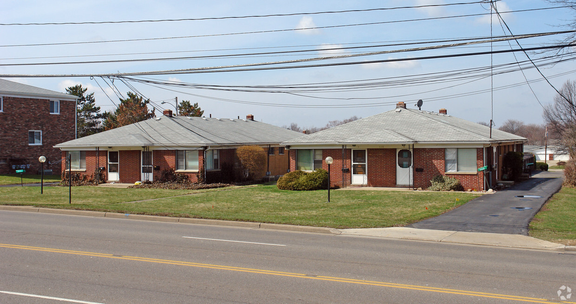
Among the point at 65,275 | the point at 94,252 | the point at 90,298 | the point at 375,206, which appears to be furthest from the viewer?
the point at 375,206

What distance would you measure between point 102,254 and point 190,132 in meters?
22.8

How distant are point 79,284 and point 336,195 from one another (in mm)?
16047

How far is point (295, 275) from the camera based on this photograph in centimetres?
844

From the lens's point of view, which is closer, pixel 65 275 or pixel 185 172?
pixel 65 275

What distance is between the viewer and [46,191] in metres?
26.5

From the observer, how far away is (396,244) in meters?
12.0

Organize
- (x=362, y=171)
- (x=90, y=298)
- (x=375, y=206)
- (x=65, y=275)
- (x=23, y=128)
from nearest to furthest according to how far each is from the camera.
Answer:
(x=90, y=298), (x=65, y=275), (x=375, y=206), (x=362, y=171), (x=23, y=128)

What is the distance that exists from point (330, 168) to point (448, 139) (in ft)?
22.0

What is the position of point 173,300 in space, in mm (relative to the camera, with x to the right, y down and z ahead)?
(-1667, 2152, 6855)

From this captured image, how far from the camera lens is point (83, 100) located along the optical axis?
225 ft

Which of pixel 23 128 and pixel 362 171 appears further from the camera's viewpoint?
pixel 23 128

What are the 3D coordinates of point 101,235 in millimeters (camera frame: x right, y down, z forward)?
(-5048, 2251, 12766)

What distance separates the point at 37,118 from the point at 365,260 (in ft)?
133

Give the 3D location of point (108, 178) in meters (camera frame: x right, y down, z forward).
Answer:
(-12.11, 1.77, 31.97)

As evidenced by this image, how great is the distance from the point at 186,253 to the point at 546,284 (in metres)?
7.02

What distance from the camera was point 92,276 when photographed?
8.20m

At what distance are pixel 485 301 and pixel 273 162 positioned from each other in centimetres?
3090

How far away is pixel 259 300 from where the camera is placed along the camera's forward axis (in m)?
6.85

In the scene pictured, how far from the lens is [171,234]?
13.1 m

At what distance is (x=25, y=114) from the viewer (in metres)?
41.3

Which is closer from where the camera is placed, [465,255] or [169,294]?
[169,294]

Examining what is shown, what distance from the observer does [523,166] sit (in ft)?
119
